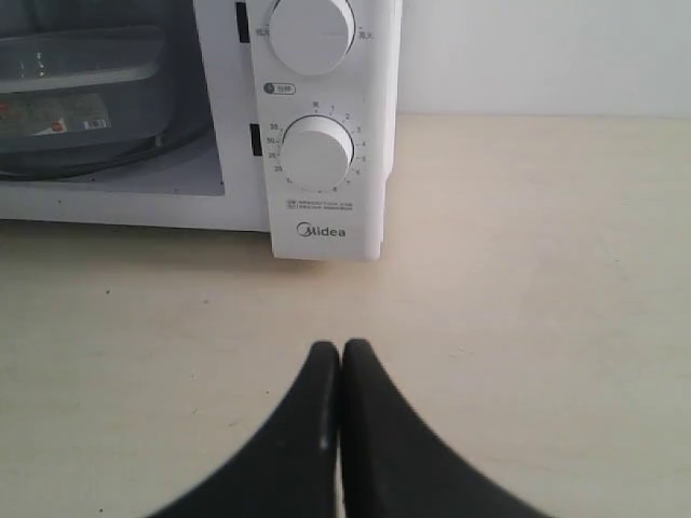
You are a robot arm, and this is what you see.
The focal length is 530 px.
**how far away is pixel <354, 48> from the camera in this shot
Options: 0.489 meters | 0.802 meters | 0.298 meters | 0.182 meters**
0.298 meters

**I'd like to know the distance between pixel <70, 194> and pixel <371, 91>.
Options: 0.265 meters | 0.464 meters | 0.151 meters**
0.265 meters

**Check if pixel <360, 185> is closer to camera than pixel <534, 134>.
Options: No | Yes**
Yes

**Give me the depth of pixel <666, 27>.
Options: 0.396 meters | 0.561 meters**
0.561 meters

**What is the range offset of pixel <70, 194> behind pixel <371, 91>?
Options: 0.113 meters | 0.216 meters**
0.113 meters

